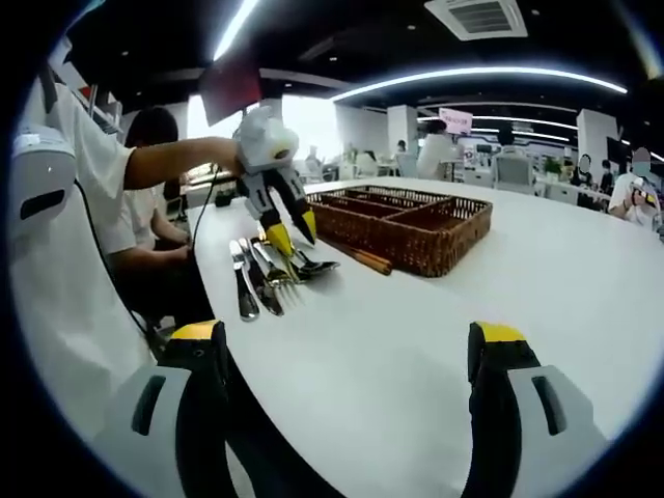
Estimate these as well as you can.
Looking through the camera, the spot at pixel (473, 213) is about 1.3 feet away.
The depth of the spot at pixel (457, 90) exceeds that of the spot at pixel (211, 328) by 11.4 feet.
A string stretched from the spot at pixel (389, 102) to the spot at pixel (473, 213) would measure 19.1 feet.
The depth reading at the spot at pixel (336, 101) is 15.7 feet.
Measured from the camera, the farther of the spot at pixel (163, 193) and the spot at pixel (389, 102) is the spot at pixel (389, 102).
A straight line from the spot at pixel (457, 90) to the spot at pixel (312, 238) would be 16.9 feet long.
